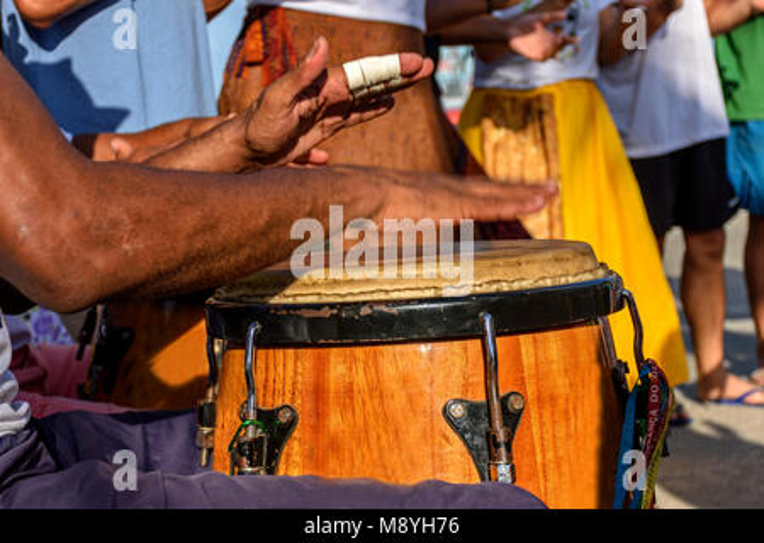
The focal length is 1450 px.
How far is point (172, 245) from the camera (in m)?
1.047
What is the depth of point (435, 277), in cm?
120.2
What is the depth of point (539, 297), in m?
1.215
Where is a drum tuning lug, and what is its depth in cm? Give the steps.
Position in the image: (484, 435)
Endpoints: (471, 401), (508, 481)
Span in the image = √((508 − 471)² + (481 − 401)²) = 88 px
Real span ≈ 7.3 cm
Depth = focal length × real span / span in the image = 1450 × 7.3 / 88 = 120.3 cm
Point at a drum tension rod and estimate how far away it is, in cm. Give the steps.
Position in the image: (494, 409)
Endpoints: (486, 313), (503, 481)
Span in the image = √((503 − 486)² + (481 − 313)²) = 169 px
Real span ≈ 13.8 cm
Depth = focal length × real span / span in the image = 1450 × 13.8 / 169 = 118.4 cm
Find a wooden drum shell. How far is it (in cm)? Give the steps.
Position in the image: (415, 396)
Endpoints: (218, 399), (622, 416)
Span in the image = √((622 − 218)² + (416 − 399)²) = 404 px
Real span ≈ 33.8 cm
Depth = focal length × real span / span in the image = 1450 × 33.8 / 404 = 121.3 cm
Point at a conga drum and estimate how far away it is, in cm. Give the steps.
Position in the image: (423, 374)
Endpoints: (213, 377), (620, 370)
Span in the image = √((620 − 213)² + (377 − 370)²) = 407 px
Real span ≈ 34.1 cm
Depth = focal length × real span / span in the image = 1450 × 34.1 / 407 = 121.5 cm
